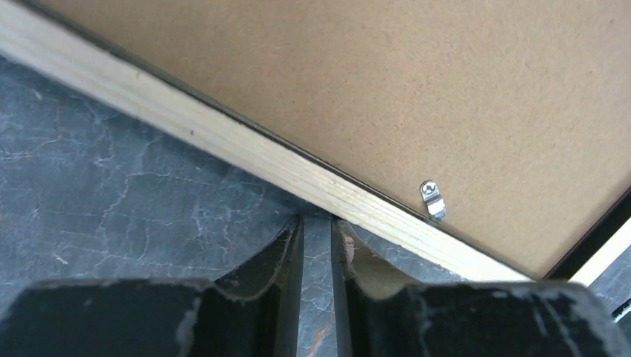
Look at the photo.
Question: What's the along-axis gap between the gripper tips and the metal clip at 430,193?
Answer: 0.013 metres

